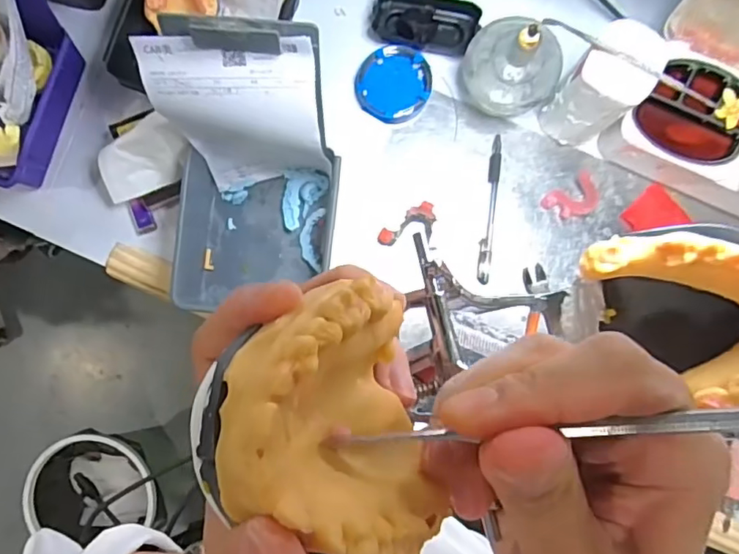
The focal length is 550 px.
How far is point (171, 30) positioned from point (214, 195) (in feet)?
0.68

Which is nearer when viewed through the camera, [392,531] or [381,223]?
[392,531]

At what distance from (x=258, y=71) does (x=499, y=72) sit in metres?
0.25

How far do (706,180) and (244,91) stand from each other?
0.45 m

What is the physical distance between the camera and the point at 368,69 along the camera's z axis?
2.042ft

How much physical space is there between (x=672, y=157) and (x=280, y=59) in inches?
15.40

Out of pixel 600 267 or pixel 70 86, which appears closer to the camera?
pixel 600 267

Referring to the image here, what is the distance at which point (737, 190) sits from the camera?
1.900ft

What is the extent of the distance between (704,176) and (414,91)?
0.977 ft

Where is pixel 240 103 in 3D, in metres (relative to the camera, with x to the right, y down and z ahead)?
(-0.110, -0.144, 0.469)

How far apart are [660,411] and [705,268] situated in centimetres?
7.5

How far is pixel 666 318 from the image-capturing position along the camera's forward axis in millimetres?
212

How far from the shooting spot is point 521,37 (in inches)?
20.96

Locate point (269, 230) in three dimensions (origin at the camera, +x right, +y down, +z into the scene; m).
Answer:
(-0.112, -0.049, 0.602)

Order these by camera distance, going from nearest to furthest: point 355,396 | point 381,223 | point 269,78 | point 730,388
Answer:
point 355,396 → point 730,388 → point 269,78 → point 381,223

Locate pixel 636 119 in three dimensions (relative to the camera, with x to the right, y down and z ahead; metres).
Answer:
(0.252, -0.148, 0.576)

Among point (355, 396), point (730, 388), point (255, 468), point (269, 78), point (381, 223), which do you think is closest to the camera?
point (255, 468)

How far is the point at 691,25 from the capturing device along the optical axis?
23.50 inches

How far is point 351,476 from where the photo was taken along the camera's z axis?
0.14m

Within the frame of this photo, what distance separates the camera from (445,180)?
2.032 feet

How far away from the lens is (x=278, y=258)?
1.960 ft

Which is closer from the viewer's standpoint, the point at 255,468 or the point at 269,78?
the point at 255,468

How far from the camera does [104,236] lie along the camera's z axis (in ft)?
1.98
